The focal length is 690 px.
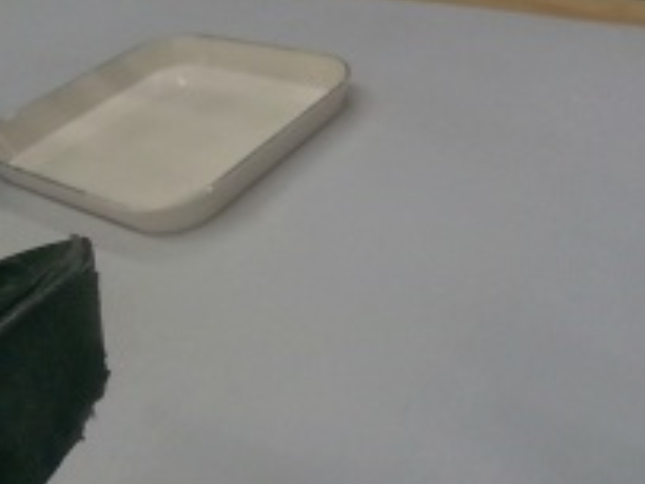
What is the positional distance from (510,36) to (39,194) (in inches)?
10.78

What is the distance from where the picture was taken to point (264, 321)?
0.243 metres

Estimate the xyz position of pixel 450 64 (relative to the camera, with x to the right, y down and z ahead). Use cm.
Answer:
(7.3, -10.0, 38.2)

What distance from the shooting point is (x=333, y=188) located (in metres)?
0.303

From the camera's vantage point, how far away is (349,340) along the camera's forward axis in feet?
0.757

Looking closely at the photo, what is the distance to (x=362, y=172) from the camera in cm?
30.8

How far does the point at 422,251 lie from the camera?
0.851 ft

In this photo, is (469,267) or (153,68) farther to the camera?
(153,68)

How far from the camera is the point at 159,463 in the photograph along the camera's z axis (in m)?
0.204

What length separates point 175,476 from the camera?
0.200 m

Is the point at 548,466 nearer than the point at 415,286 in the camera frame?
Yes

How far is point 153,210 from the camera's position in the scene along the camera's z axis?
27.8 cm

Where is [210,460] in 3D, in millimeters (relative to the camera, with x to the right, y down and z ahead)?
(-32, 63, 202)

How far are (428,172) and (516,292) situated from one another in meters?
0.084

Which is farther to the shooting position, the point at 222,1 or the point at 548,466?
the point at 222,1

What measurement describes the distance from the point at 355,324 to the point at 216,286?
5.9 cm

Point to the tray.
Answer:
(251, 147)

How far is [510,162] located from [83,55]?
1.023 ft
